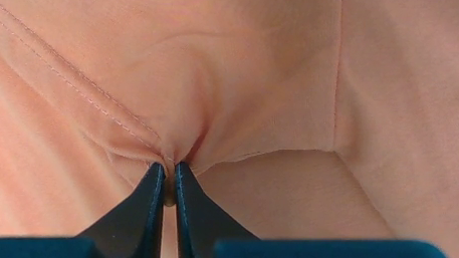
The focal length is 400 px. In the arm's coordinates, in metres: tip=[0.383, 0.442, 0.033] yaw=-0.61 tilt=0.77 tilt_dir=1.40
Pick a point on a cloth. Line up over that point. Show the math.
Cloth: at (280, 34)
Spot straight below the gripper: (169, 170)
Error right in the picture ≈ 0.038 m
Error up in the picture ≈ 0.051 m
Picture right, in the arm's axes = (cos(yaw), sin(yaw)) = (cos(-0.61), sin(-0.61)) = (0.820, -0.573)
Picture up, in the arm's axes = (-sin(yaw), cos(yaw)) = (0.573, 0.820)
Move = error right × picture right + error up × picture up = 0.038 × (0.820, -0.573) + 0.051 × (0.573, 0.820) = (0.060, 0.020) m
Target = tip + move = (0.383, 0.442) + (0.060, 0.020) = (0.443, 0.462) m
Length of the move = √(0.060² + 0.020²) = 0.063 m
Lined up before the move (within 0.02 m)? 0.063 ≥ 0.02, so no
